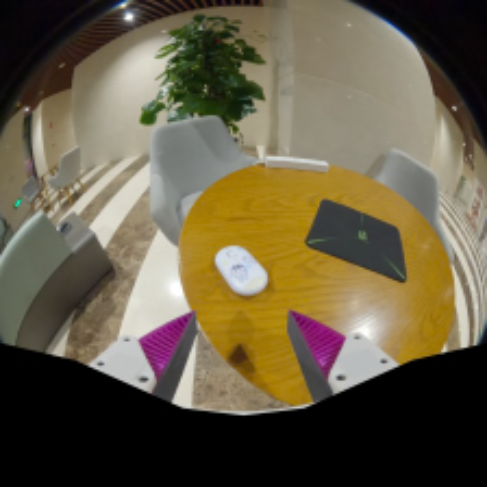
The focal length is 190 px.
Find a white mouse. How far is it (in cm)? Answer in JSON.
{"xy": [240, 270], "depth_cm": 28.3}
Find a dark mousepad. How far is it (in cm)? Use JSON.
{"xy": [357, 233], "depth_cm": 37.6}
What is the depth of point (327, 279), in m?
0.298
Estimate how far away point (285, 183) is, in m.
0.539
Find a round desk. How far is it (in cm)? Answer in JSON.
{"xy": [294, 261], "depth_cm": 32.6}
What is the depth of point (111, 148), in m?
3.128
